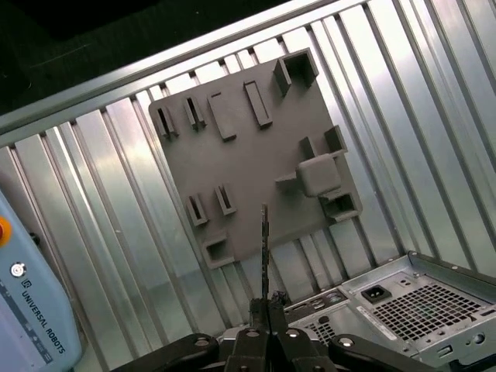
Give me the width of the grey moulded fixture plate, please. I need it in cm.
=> 20.1 centimeters.
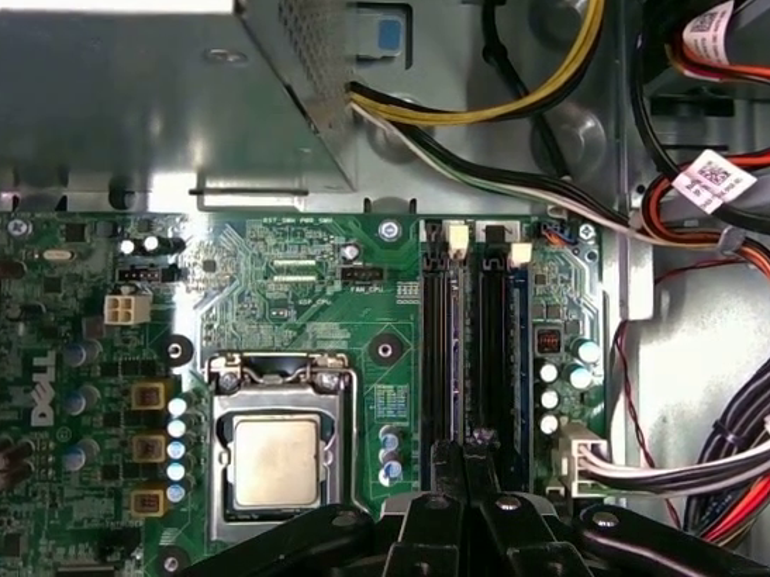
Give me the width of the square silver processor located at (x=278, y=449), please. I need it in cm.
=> 3.1 centimeters.
